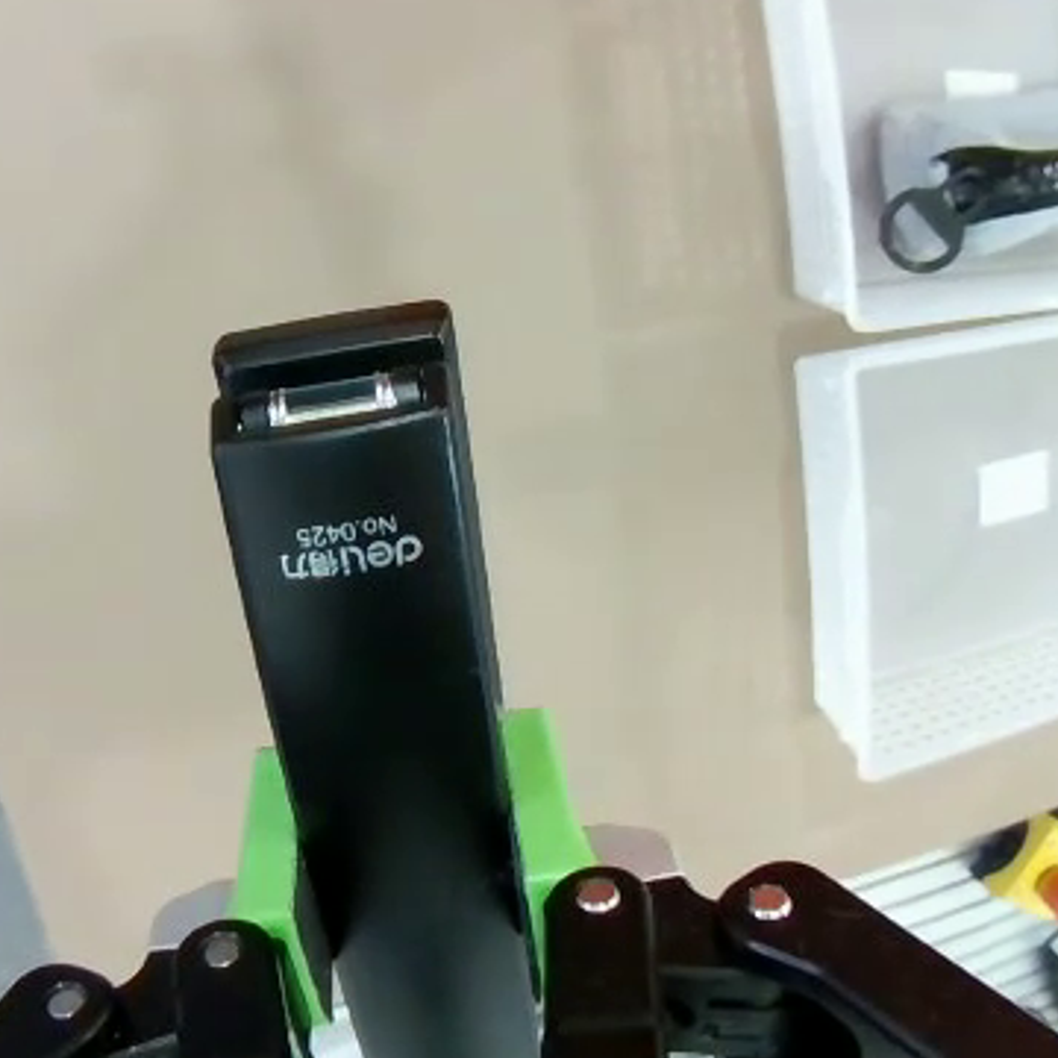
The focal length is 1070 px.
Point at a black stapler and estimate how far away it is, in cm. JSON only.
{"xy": [365, 680], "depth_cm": 11.9}
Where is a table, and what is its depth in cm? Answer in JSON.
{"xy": [318, 95], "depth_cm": 45.7}
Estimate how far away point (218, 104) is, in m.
0.454
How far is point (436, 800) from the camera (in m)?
0.123
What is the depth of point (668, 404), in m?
0.504
